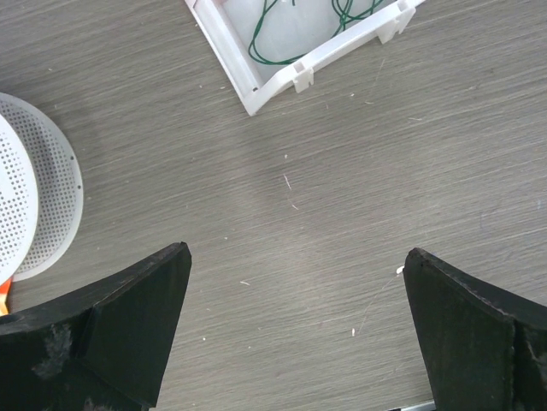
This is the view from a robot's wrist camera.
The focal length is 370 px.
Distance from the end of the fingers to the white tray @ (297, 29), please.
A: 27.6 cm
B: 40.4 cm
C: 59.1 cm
A
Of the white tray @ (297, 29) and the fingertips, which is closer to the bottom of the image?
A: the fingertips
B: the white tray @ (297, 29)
A
